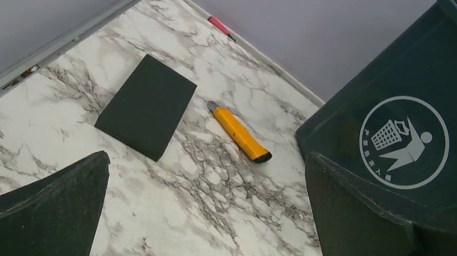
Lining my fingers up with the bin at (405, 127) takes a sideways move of 26.5 cm right.
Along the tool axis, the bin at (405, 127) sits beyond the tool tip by 20.5 cm.
